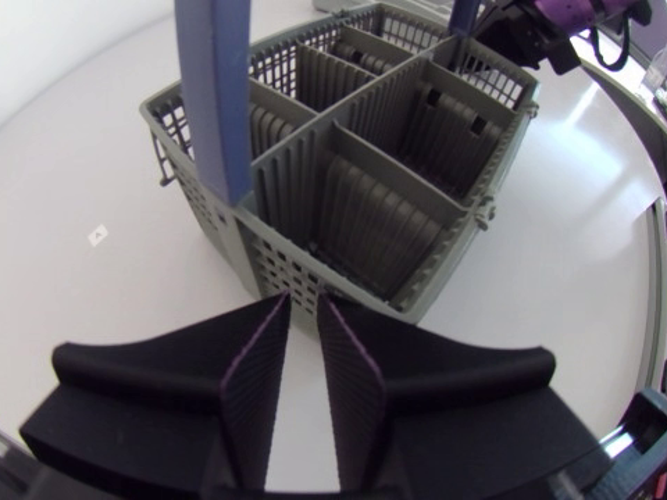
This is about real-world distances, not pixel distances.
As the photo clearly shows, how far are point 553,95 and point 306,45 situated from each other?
0.482m

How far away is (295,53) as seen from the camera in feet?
0.623

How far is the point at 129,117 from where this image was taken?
0.901ft

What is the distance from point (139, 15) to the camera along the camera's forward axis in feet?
1.207

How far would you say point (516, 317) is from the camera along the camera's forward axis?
218 mm

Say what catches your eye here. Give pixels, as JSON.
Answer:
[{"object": "narrow slit", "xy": [292, 318]}]

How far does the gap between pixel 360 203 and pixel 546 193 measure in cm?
25.3

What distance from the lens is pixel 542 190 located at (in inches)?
11.23

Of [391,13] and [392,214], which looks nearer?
[392,214]

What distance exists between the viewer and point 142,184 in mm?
237

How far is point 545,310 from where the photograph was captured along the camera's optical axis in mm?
223

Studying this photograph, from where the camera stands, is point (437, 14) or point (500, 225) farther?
point (437, 14)

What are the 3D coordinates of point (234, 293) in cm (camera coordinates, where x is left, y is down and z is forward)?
(6.7, 3.0, 20.5)

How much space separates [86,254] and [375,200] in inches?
8.98

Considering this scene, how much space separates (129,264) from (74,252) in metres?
0.063

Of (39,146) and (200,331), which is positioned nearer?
(200,331)

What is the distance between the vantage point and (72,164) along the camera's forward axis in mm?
238

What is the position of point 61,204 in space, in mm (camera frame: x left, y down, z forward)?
(258, -38, 216)
